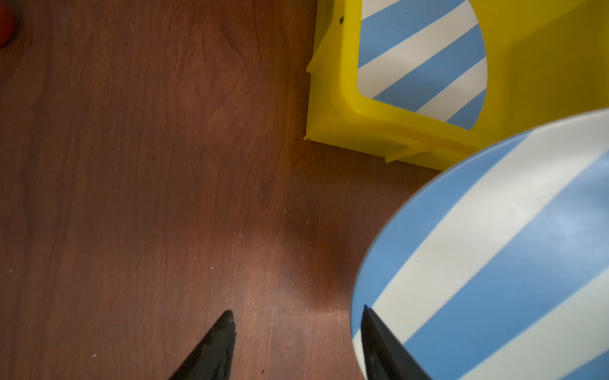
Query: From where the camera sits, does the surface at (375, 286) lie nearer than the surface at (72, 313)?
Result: yes
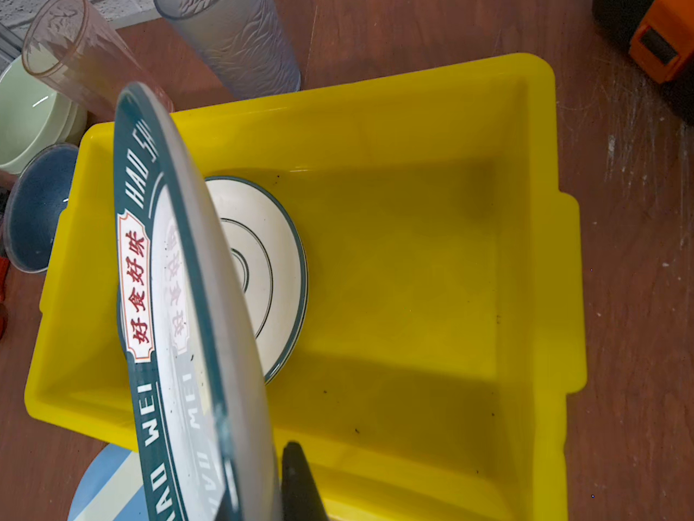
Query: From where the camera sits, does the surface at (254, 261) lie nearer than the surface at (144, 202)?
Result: no
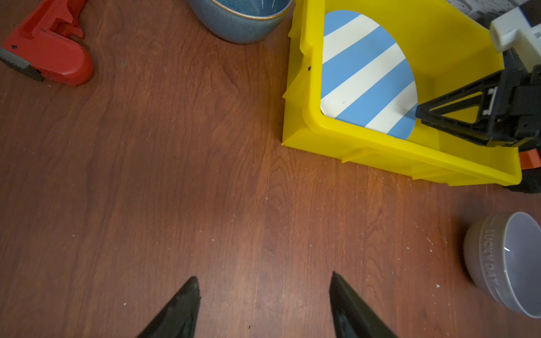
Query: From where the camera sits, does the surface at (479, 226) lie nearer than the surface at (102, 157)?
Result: no
